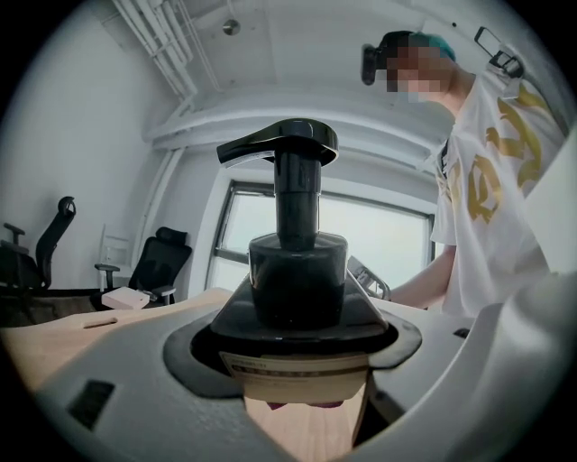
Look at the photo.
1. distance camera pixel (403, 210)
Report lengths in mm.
1378 mm.
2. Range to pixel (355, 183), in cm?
118.0 cm.
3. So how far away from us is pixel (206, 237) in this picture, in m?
1.297 m.
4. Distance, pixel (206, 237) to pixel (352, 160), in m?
1.705 m.
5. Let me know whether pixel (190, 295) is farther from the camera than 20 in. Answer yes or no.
Yes.
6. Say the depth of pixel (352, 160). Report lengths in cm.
120.2 cm.
